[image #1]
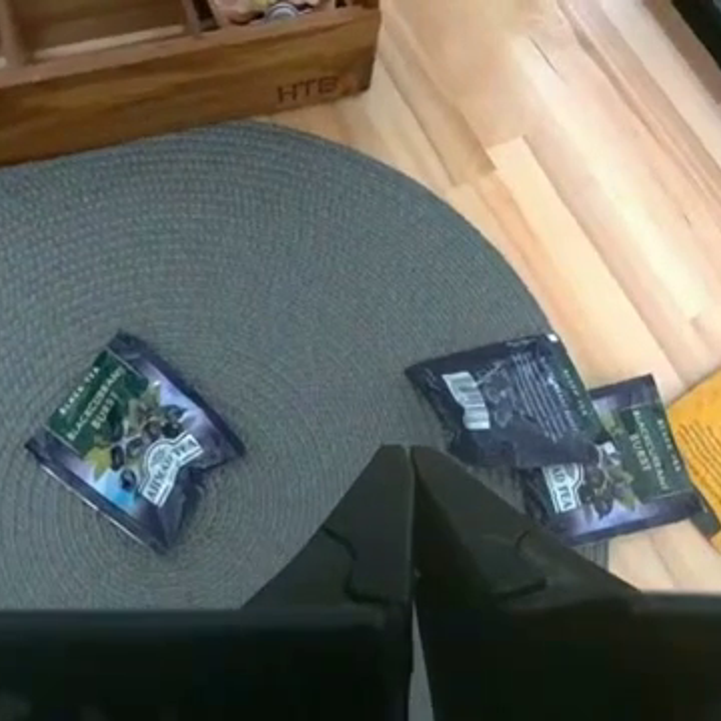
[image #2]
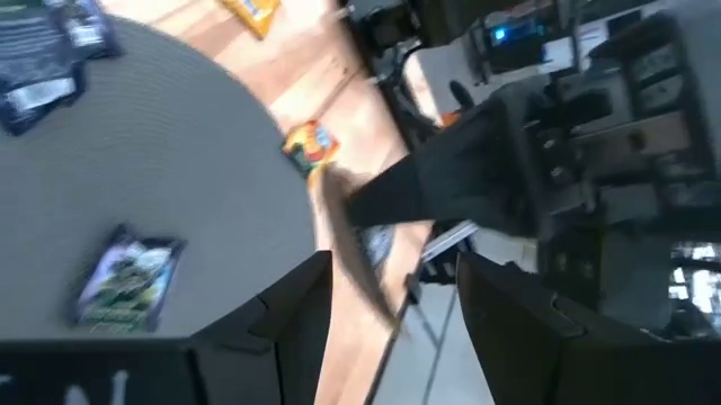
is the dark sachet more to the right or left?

left

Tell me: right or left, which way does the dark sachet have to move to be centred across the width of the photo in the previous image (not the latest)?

right

